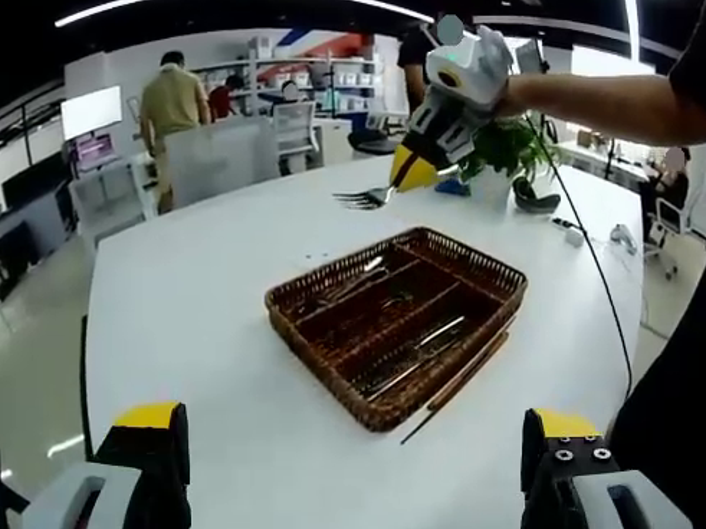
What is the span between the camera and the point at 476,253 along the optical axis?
1.700 feet

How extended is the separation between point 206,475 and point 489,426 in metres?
0.32

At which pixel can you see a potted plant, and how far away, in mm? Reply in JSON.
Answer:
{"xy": [511, 154], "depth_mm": 704}

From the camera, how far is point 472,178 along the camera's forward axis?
88.5 cm

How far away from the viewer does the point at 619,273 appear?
1.722 feet

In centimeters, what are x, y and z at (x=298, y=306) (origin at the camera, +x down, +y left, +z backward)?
(6.5, 8.4, -45.9)

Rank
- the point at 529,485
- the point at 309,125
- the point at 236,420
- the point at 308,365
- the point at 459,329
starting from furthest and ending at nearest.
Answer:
the point at 309,125 → the point at 459,329 → the point at 308,365 → the point at 236,420 → the point at 529,485

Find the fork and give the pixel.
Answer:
(357, 197)

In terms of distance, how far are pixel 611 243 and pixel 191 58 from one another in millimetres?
5244

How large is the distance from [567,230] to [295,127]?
8.618ft

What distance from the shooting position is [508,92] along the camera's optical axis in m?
0.26

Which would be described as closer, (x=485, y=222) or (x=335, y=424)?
(x=335, y=424)

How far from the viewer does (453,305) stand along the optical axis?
45.2cm

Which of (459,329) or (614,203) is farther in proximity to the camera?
(614,203)

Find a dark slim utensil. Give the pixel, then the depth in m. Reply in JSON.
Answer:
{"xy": [457, 385], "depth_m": 0.337}

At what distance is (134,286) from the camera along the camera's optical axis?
1.652ft

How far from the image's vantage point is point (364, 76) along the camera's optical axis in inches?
188.98

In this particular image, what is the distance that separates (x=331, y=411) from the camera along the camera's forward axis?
1.036ft

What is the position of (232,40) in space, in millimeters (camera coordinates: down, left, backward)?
(-3519, 1930, -3549)

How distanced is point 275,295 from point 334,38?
5.59 m
